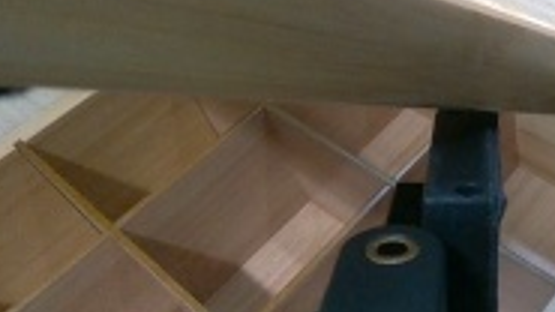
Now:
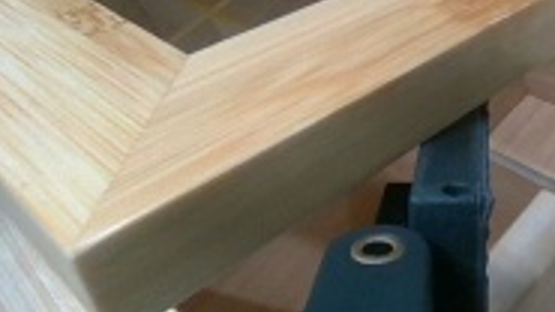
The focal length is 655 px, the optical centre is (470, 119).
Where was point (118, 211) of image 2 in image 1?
out of view
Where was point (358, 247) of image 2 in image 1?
on the gripper
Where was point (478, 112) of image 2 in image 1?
on the gripper
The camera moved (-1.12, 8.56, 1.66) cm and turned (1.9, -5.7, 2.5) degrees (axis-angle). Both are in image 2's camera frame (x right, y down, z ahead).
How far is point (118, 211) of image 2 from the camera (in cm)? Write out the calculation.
Match in image 1: out of view, so can't triangulate
Estimated depth ≈ 6.2 cm
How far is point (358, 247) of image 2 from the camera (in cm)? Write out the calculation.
Match in image 1: it moves with the camera, so can't triangulate
Estimated depth ≈ 7.0 cm
